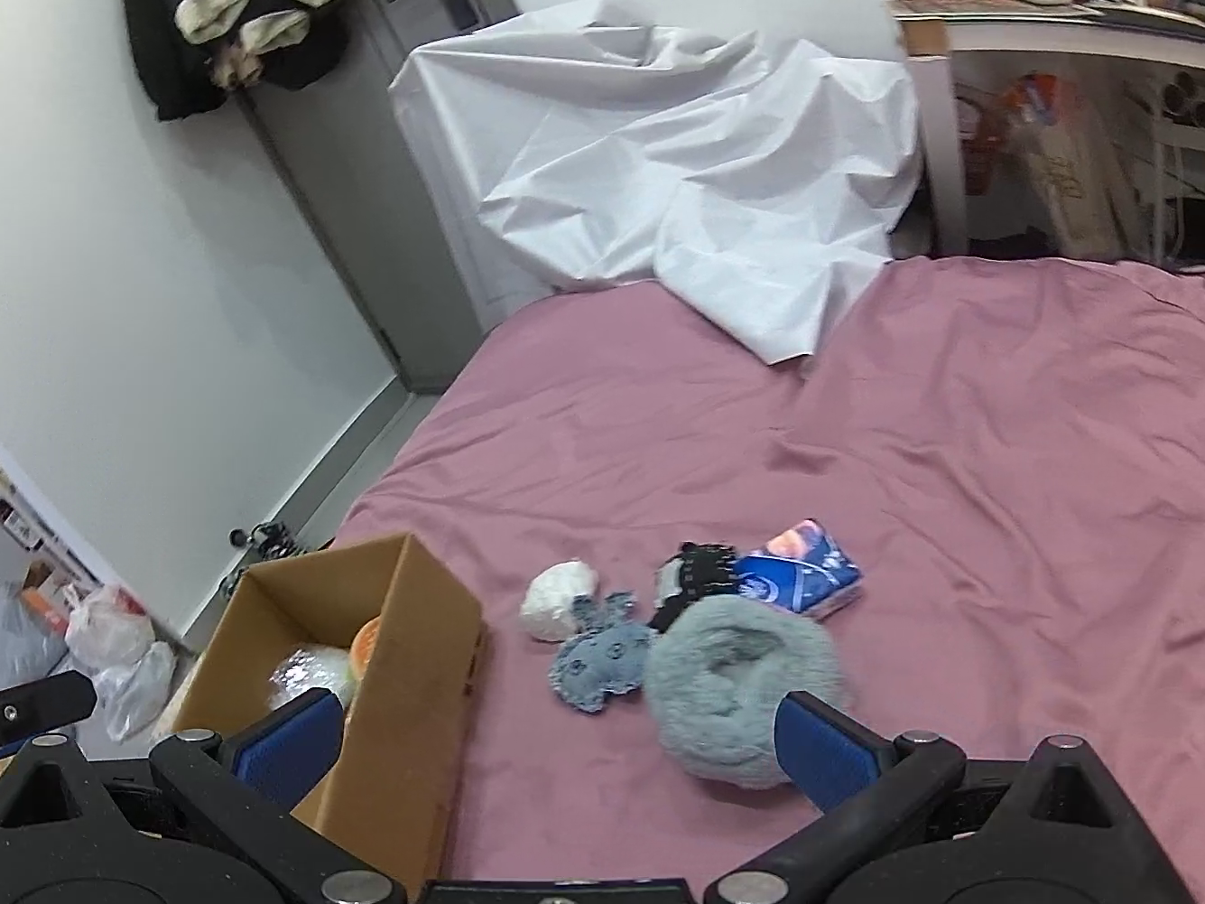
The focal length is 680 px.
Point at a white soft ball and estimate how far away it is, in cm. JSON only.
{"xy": [545, 615], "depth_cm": 39.3}
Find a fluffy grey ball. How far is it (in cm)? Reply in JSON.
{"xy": [726, 664], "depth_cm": 27.1}
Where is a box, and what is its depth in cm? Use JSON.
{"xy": [384, 803], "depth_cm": 30.2}
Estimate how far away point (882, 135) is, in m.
0.56
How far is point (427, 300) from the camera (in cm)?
158.3
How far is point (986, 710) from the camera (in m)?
0.25
